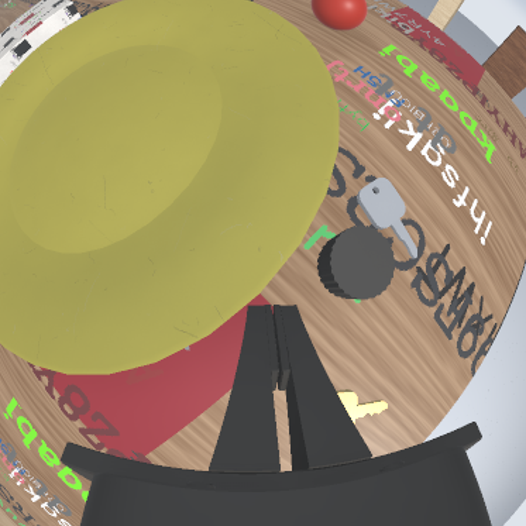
**fingertips to the plate at (141, 179), forward component along the gripper's pointing direction only, in millimeters?**
47 mm

**fingertips to the ball at (339, 7), forward component along the gripper's pointing direction only, in millimeters?**
102 mm

**fingertips to the point at (478, 176), forward component along the gripper's pointing direction only, in millimeters?**
62 mm

